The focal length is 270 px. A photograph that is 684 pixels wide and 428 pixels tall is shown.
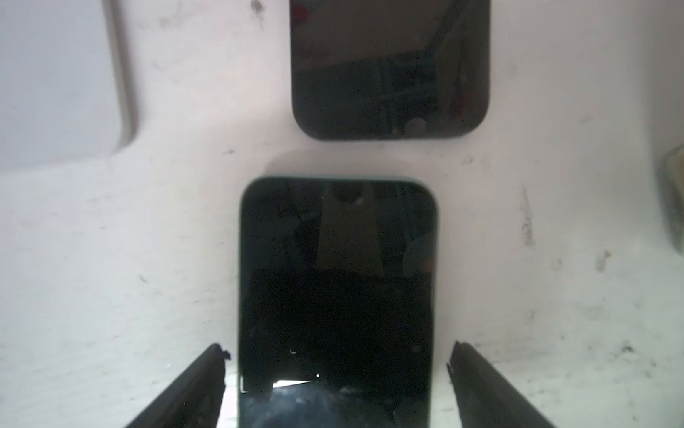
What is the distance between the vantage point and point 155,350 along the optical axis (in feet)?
0.37

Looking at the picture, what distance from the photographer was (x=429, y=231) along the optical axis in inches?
3.87

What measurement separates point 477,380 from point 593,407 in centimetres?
7.4

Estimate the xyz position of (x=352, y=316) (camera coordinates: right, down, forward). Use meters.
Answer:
(0.004, 0.035, 0.102)

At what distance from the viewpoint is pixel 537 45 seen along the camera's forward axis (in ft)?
0.34

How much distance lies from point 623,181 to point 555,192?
2.7 centimetres

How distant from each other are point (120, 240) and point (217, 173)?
0.05 metres

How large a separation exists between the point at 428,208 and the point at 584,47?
8.5 cm

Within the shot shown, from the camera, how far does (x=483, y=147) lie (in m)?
0.10

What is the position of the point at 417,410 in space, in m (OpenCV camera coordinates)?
(0.028, 0.068, 0.104)

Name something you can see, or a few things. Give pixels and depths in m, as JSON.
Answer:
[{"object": "counter", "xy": [80, 257], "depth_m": 0.109}]

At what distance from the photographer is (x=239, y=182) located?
10.7 cm

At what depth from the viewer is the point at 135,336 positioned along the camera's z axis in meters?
0.11

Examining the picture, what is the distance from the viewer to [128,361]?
11.2 cm

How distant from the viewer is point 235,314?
111 millimetres
